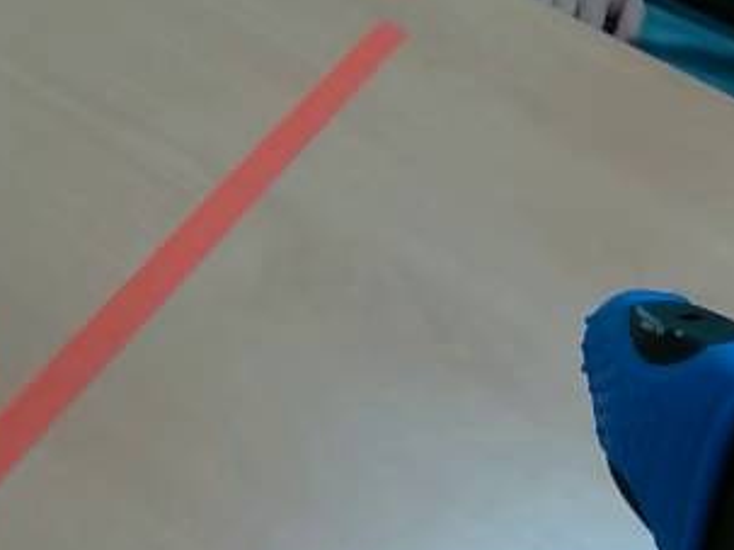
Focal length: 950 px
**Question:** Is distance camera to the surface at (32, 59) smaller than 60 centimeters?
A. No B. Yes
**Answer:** B

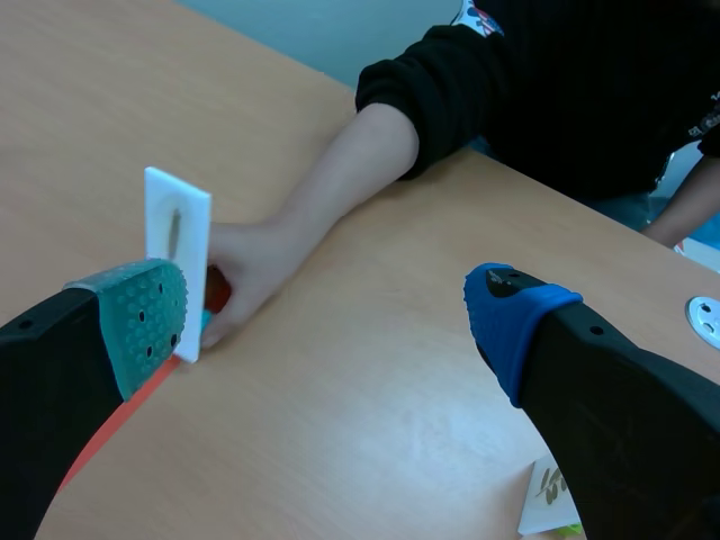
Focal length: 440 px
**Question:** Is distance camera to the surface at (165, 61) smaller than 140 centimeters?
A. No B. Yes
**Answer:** B

